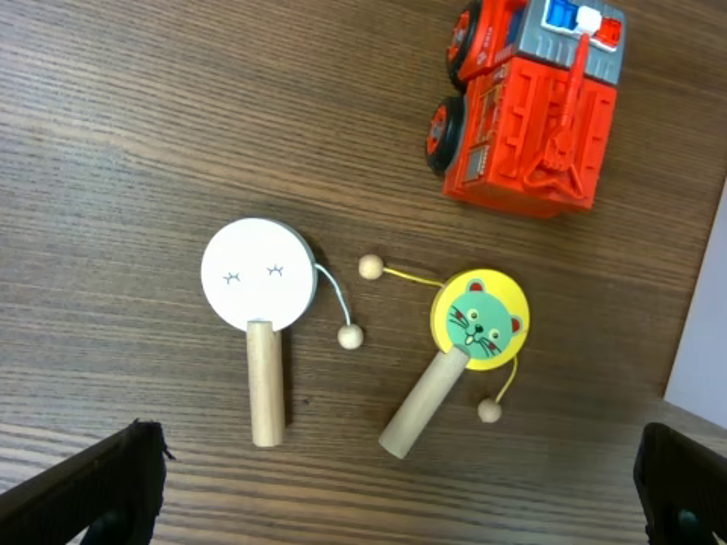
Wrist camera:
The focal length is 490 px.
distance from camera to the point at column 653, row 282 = 25.7 centimetres
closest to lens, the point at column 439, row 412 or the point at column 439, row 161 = the point at column 439, row 161
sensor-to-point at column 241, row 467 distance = 23.8 centimetres
